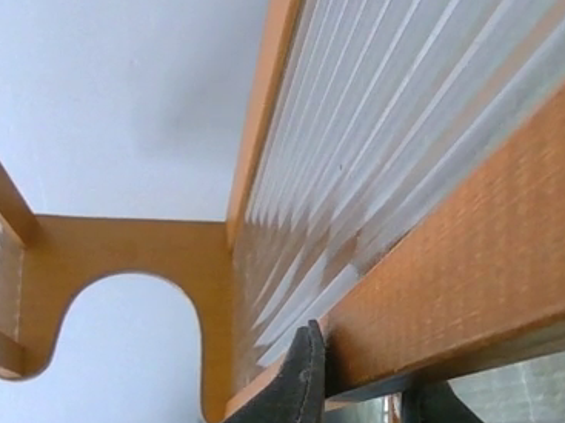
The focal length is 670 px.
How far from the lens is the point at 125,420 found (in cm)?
83.6

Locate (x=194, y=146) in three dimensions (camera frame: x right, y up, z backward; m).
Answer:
(-0.062, 0.046, -0.513)

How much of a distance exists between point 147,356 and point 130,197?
23.9cm

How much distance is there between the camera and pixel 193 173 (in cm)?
53.7

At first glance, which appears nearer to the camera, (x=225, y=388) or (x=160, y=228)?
(x=225, y=388)

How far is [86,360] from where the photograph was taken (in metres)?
0.721

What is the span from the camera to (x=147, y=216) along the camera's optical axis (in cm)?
56.5

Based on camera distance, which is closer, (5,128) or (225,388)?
(225,388)

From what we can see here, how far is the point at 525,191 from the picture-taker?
7.1cm

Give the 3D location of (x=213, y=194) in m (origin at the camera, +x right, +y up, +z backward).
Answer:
(-0.053, 0.013, -0.559)

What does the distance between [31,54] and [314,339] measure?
0.369 metres

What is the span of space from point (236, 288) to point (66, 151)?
0.544 feet

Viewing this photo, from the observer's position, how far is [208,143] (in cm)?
51.3

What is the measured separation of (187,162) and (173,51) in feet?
0.323

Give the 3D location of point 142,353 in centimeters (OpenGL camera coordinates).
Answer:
(-14.2, -14.8, -72.1)

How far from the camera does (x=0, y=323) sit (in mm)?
418

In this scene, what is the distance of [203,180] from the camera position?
545mm

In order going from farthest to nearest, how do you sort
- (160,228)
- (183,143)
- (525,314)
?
(183,143), (160,228), (525,314)

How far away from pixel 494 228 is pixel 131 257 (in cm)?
40.3

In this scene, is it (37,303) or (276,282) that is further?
(37,303)

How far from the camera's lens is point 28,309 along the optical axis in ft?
1.464

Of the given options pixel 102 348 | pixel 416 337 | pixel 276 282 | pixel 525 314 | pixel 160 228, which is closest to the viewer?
pixel 525 314
